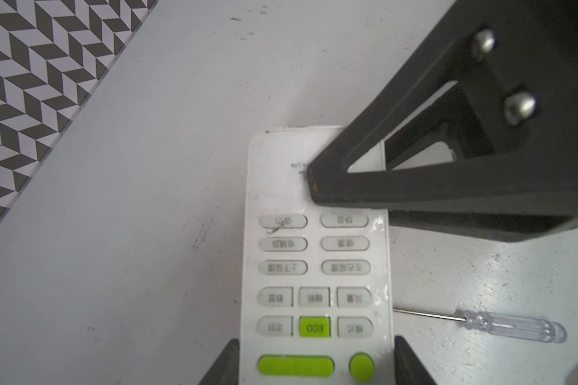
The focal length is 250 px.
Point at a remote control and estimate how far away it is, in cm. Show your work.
Pixel: (317, 357)
Opposite edges: (242, 269), (389, 269)
Size in pixels = 389 − 242 = 147 px
Actual size ≈ 5.1 cm
Depth = focal length × actual size / size in pixels = 250 × 5.1 / 147 = 8.7 cm
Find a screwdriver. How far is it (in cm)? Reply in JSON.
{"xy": [509, 326], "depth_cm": 21.4}
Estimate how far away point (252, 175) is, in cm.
9.6
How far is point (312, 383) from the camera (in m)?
0.080
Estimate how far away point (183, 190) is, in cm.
31.0
